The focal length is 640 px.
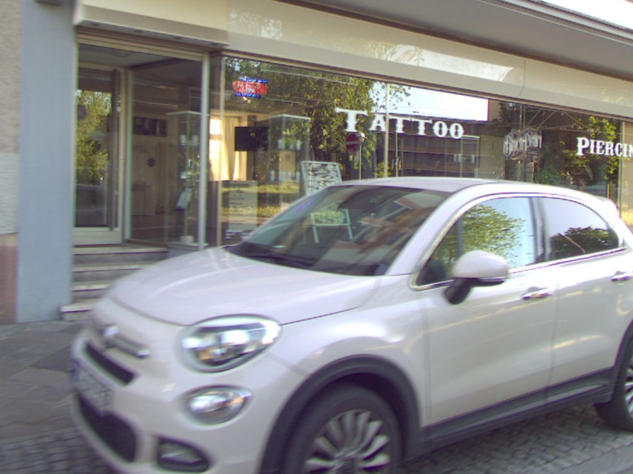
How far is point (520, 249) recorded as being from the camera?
3.97 meters

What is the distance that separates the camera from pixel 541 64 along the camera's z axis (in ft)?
34.3

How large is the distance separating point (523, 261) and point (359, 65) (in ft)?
16.9

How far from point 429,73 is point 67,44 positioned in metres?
4.97

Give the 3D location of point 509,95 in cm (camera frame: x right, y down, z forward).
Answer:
(302, -216, 1017)

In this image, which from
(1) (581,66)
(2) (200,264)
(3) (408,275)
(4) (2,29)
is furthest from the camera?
(1) (581,66)

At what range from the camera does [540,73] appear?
10.4m

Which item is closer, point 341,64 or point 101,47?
point 101,47

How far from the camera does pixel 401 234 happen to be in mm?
3285

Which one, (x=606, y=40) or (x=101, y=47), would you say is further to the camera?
(x=606, y=40)

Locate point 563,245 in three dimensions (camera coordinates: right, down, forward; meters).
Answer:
(1.70, 0.05, 4.55)

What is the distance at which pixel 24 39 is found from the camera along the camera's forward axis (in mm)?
5901

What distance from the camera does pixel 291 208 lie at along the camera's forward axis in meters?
4.26

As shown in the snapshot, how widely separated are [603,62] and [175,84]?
8509mm

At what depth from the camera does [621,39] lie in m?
9.79

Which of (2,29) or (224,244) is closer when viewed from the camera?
(224,244)

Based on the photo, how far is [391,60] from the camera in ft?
27.9

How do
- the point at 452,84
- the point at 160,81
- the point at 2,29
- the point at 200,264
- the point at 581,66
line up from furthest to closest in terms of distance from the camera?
1. the point at 160,81
2. the point at 581,66
3. the point at 452,84
4. the point at 2,29
5. the point at 200,264

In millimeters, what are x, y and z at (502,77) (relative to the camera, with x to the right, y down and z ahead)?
(2841, -2365, 9881)

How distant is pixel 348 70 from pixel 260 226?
4.50 m

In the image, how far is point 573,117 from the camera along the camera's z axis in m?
15.7

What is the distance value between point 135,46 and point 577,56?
7838 millimetres

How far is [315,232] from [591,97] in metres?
9.42
